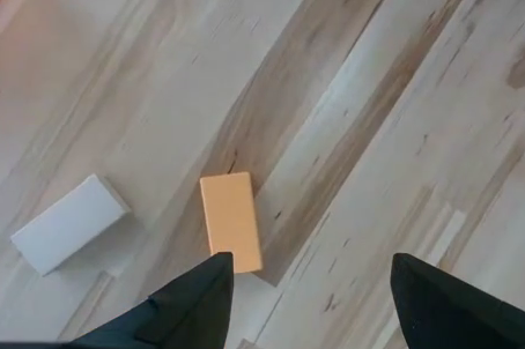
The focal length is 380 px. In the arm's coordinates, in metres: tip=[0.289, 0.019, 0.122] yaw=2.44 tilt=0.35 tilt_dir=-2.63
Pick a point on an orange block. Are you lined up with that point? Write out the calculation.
Orange block: pixel (230, 222)
Spot straight below the gripper: (275, 231)
Offset right in the picture ≈ -0.028 m
Offset up in the picture ≈ 0.007 m
Picture right, in the arm's axes = (cos(yaw), sin(yaw)) = (cos(2.44), sin(2.44)) = (-0.764, 0.645)
Picture up, in the arm's axes = (-sin(yaw), cos(yaw)) = (-0.645, -0.764)
Move = offset right × picture right + offset up × picture up = -0.028 × (-0.764, 0.645) + 0.007 × (-0.645, -0.764) = (0.017, -0.023) m
New position = tip + move = (0.289, 0.019) + (0.017, -0.023) = (0.306, -0.004) m
Length of the move = √(0.017² + (-0.023)²) = 0.029 m
Lined up (within 0.02 m)? 0.029 ≥ 0.02, so no
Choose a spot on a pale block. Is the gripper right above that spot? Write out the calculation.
Pale block: pixel (69, 222)
Spot straight below the gripper: (275, 231)
Offset right in the picture ≈ -0.121 m
Offset up in the picture ≈ 0.007 m
Picture right, in the arm's axes = (cos(yaw), sin(yaw)) = (cos(2.44), sin(2.44)) = (-0.764, 0.645)
Picture up, in the arm's axes = (-sin(yaw), cos(yaw)) = (-0.645, -0.764)
Move = offset right × picture right + offset up × picture up = -0.121 × (-0.764, 0.645) + 0.007 × (-0.645, -0.764) = (0.088, -0.083) m
New position = tip + move = (0.289, 0.019) + (0.088, -0.083) = (0.377, -0.064) m
Length of the move = √(0.088² + (-0.083)²) = 0.121 m
Lined up (within 0.02 m)? 0.121 ≥ 0.02, so no
